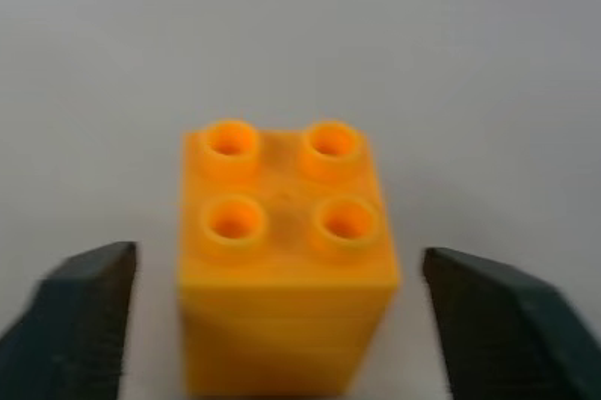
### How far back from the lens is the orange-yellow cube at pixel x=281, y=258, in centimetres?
8.6

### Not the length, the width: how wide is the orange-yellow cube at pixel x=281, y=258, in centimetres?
3.2

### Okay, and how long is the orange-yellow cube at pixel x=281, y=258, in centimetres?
4.6

